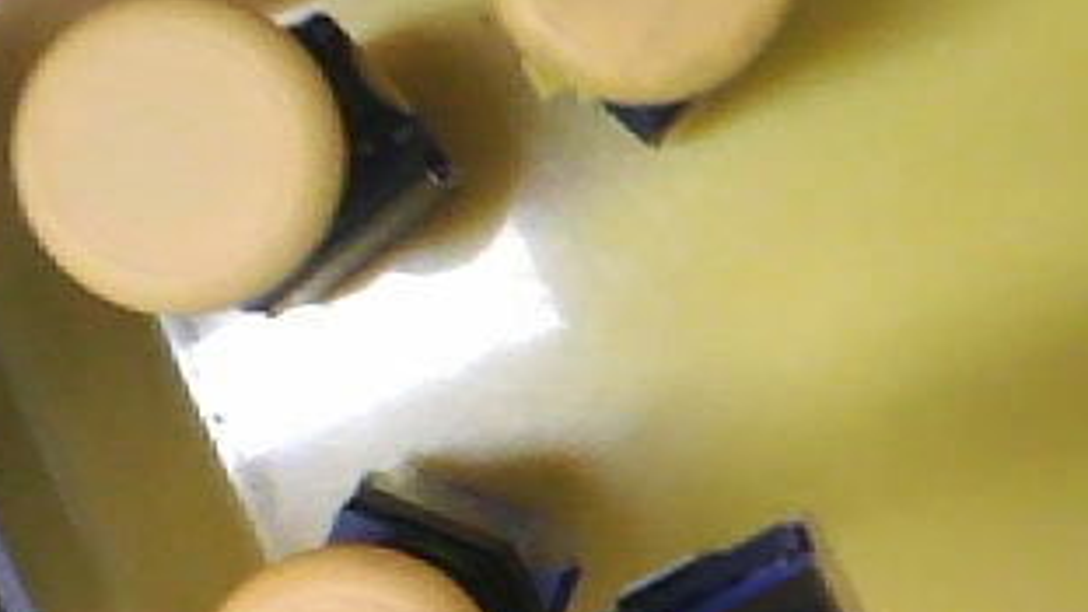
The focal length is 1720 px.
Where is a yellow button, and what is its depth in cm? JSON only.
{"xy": [183, 159], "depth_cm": 20.5}
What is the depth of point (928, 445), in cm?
28.5
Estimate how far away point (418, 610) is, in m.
0.210
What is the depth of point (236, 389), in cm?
28.6
